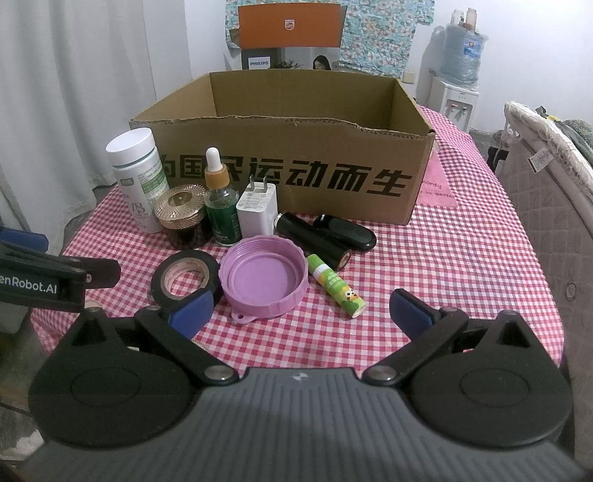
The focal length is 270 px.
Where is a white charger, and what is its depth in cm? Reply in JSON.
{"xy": [258, 203], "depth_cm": 23.9}
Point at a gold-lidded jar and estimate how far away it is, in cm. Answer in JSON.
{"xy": [180, 210], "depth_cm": 24.0}
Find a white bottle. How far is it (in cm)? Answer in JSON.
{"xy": [132, 153], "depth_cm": 21.5}
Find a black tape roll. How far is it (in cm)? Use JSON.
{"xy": [190, 260], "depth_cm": 24.3}
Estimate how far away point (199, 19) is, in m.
1.18
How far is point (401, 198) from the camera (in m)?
0.26
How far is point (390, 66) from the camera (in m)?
1.52
